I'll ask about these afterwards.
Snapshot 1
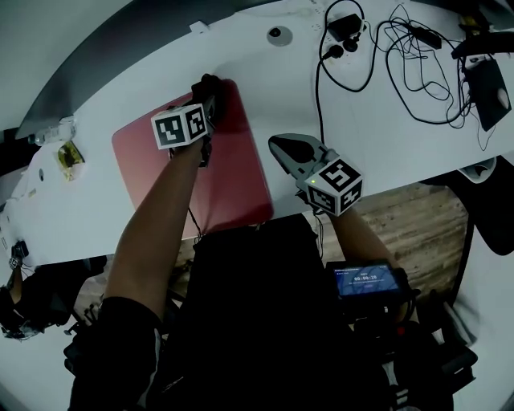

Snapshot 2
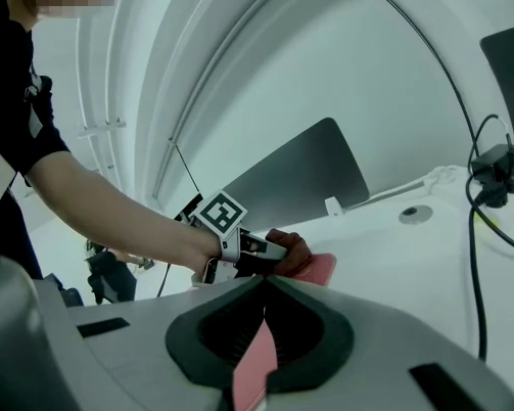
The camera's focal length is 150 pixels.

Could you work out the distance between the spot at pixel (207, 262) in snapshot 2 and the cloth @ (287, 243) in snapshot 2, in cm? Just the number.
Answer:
15.5
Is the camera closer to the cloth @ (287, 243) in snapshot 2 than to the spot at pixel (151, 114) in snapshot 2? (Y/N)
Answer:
Y
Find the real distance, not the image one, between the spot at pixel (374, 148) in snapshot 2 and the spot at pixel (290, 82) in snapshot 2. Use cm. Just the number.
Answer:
45.5
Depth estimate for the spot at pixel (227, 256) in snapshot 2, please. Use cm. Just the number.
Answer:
23.4
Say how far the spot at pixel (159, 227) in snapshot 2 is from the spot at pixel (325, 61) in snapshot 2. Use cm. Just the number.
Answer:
75.6
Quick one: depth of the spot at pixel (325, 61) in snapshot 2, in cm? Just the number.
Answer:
43.3
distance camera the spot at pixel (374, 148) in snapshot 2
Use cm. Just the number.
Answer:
47.6
